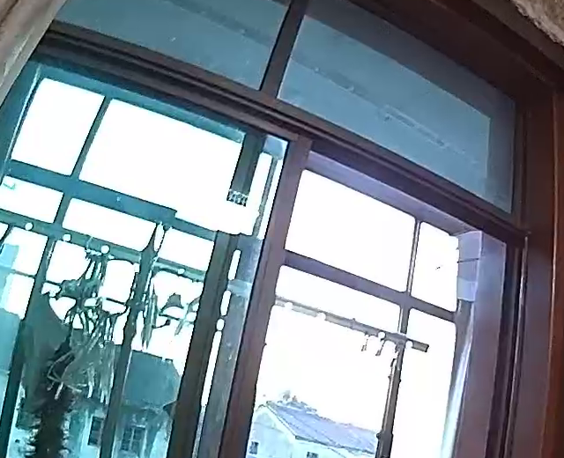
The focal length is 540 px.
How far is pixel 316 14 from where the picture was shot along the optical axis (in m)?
1.253

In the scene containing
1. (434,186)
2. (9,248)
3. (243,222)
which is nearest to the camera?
(9,248)

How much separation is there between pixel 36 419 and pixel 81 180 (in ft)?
1.394

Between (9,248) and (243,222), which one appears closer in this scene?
(9,248)

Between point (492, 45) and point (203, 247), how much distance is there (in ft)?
3.134

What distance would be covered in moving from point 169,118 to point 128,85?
0.107 m

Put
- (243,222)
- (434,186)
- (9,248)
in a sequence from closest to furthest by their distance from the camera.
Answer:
(9,248)
(243,222)
(434,186)

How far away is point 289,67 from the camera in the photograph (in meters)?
1.171

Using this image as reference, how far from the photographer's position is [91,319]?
2.943 ft

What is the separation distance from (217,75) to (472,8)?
744 millimetres

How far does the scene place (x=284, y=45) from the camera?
117.4cm

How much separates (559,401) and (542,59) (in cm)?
96.6

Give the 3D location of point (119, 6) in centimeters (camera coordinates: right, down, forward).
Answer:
(-34.7, -47.9, 104.0)

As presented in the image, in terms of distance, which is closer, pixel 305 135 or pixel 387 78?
pixel 305 135

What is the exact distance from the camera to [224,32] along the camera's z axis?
1128 millimetres

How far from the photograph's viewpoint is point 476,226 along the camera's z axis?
1278mm

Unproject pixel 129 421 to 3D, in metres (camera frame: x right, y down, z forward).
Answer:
(-0.272, 0.319, 0.867)

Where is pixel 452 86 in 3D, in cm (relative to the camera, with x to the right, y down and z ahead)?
(44.6, -40.2, 139.2)

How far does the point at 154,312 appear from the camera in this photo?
93.6 centimetres

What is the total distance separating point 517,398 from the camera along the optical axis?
1132 mm

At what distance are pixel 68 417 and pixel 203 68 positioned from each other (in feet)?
2.325

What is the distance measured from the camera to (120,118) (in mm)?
1001

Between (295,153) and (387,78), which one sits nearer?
(295,153)
